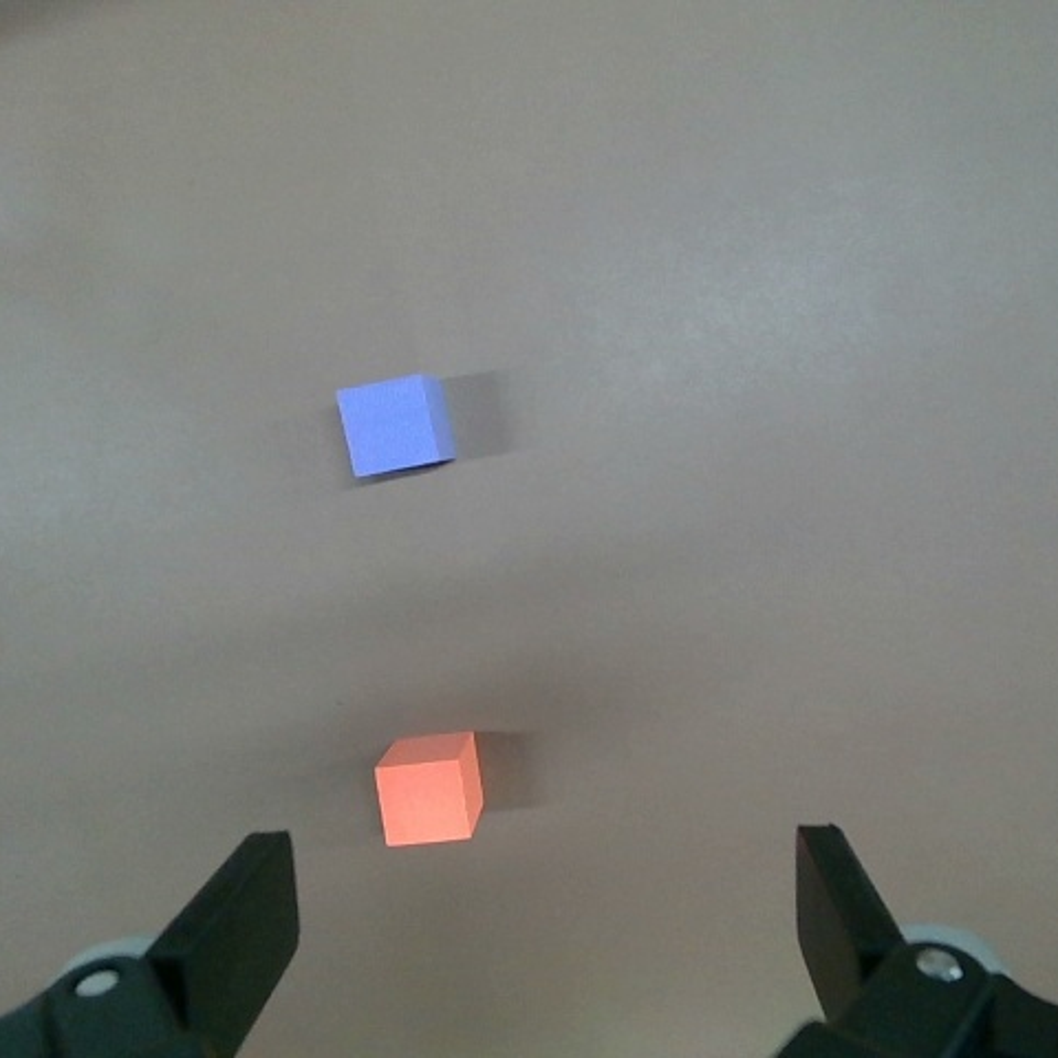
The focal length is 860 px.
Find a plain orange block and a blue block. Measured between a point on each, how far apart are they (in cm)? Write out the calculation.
Plain orange block: at (428, 776), depth ≈ 60.8 cm
Blue block: at (393, 419), depth ≈ 57.6 cm
Offset across the image ≈ 25.1 cm
Depth offset = 60.8 - 57.6 = 3.2 cm
Total distance = √(offset across the image² + depth offset²) = √(25.1² + 3.2²) = 25.3 cm
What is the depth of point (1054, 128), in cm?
59.4
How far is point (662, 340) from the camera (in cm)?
62.2
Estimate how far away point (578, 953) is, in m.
0.69
